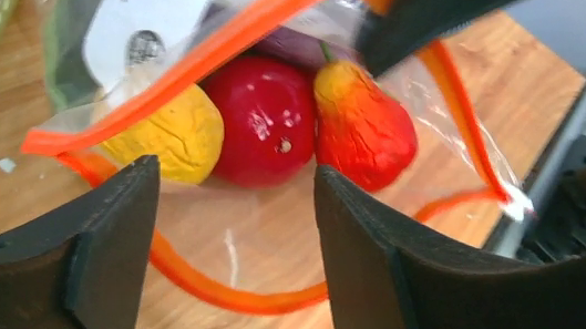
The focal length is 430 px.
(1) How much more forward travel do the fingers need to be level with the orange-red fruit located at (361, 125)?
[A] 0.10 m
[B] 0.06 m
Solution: [B]
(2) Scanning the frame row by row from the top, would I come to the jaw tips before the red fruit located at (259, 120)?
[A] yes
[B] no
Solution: [B]
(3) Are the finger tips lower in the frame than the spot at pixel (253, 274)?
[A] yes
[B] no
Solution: [B]
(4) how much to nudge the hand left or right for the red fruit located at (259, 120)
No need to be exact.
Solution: Right 0.01 m
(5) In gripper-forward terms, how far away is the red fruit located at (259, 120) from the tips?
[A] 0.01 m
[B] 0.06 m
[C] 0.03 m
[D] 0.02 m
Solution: [B]
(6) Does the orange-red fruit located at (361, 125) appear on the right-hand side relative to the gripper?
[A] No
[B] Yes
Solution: [B]
